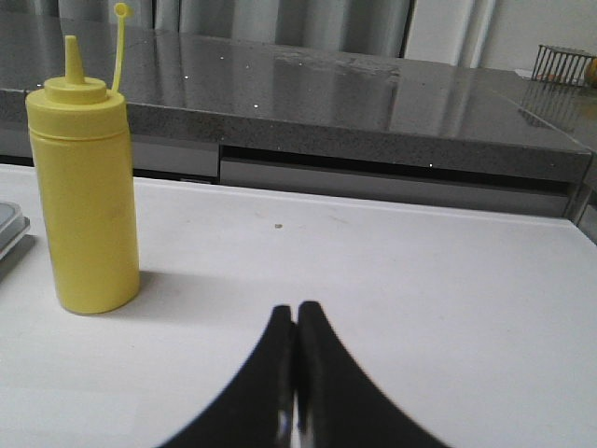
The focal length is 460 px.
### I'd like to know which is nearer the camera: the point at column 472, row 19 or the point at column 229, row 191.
point at column 229, row 191

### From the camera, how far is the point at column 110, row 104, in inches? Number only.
11.9

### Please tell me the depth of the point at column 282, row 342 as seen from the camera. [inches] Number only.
3.6

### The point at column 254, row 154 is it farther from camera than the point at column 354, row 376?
yep

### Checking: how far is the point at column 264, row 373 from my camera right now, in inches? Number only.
3.2

